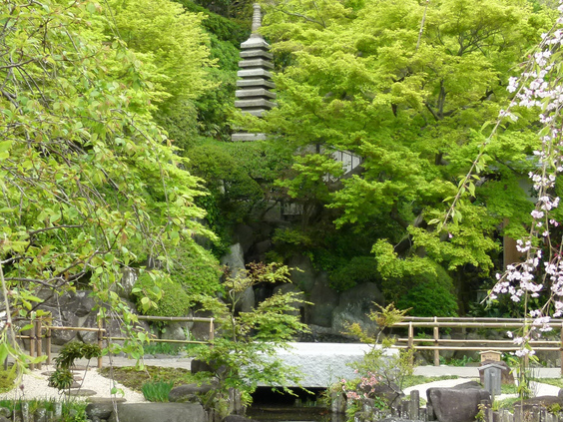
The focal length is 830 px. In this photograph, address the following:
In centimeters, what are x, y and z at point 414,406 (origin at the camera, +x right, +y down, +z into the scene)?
(167, 245, 1032)

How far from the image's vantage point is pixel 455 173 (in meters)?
15.9

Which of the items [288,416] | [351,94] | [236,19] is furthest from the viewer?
[236,19]

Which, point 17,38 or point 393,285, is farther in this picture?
point 393,285

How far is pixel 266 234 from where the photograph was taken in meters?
20.0

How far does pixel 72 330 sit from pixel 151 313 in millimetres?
1504

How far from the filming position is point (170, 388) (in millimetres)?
11421

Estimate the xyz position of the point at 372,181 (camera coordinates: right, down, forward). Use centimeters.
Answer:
(182, -59, 1658)

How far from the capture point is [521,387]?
34.4 feet

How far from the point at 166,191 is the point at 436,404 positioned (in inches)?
259

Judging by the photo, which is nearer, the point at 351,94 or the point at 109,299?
the point at 109,299

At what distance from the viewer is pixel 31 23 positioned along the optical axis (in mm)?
4649

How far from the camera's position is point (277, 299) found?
1076 centimetres

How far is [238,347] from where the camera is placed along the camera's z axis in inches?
419

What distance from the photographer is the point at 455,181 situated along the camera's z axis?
16159 millimetres

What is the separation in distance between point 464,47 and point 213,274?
6707 mm

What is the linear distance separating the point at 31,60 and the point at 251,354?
6.79 metres

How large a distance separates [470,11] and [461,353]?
6516mm

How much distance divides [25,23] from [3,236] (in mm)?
1838

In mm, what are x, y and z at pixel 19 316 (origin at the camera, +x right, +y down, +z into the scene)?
(-1216, 491, 3838)

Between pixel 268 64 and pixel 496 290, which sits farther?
pixel 268 64

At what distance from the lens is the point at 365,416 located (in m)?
10.6

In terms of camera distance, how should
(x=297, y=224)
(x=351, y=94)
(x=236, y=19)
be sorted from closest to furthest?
(x=351, y=94) → (x=297, y=224) → (x=236, y=19)
